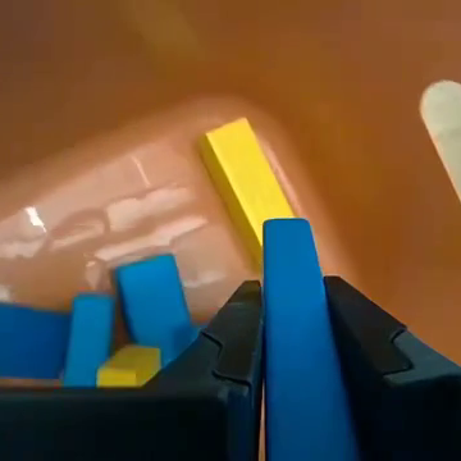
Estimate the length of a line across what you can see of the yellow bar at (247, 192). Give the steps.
True span: about 2.7 cm
Opposite edges: (226, 204), (275, 179)
Span in pixels = sqrt((275 - 226)^2 + (204 - 179)^2) = 55 px
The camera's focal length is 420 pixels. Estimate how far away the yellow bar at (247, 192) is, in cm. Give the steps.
Distance from the camera = focal length * true span / span in pixels = 420 * 2.7 / 55 = 20.6 cm
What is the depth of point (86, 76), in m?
0.12
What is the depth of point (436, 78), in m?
0.15
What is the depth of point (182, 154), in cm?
19.5
